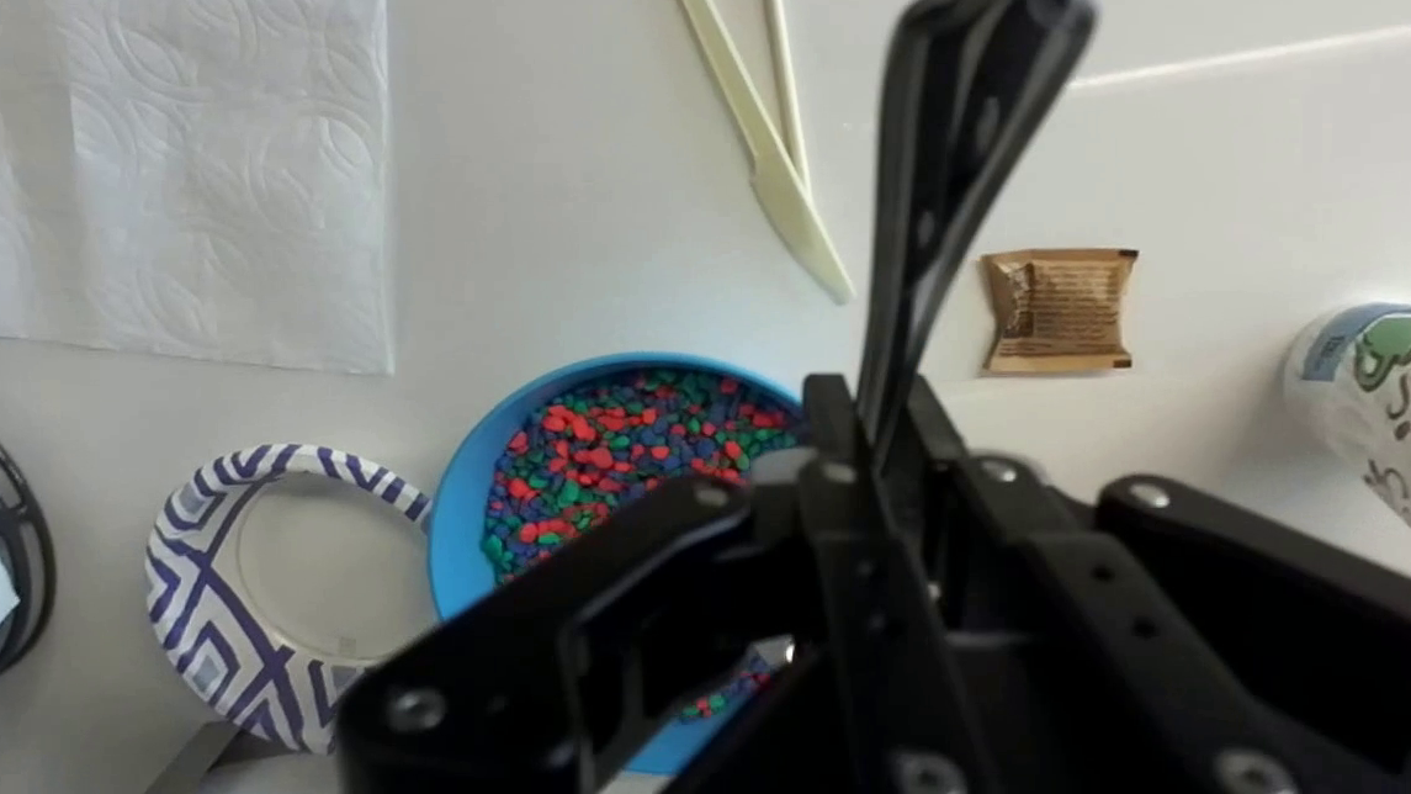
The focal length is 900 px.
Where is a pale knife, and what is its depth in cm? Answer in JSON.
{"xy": [753, 123], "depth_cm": 34.4}
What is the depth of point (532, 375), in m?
0.386
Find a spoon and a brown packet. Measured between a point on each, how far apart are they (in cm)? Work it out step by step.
Spoon: pixel (950, 154), depth ≈ 12.7 cm
Brown packet: pixel (1061, 312), depth ≈ 35.6 cm
Offset across the image ≈ 10.8 cm
Depth offset = 35.6 - 12.7 = 22.9 cm
Distance = √(offset across the image² + depth offset²) = √(10.8² + 22.9²) = 25.3 cm
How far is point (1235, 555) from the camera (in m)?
0.108
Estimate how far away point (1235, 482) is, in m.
0.380
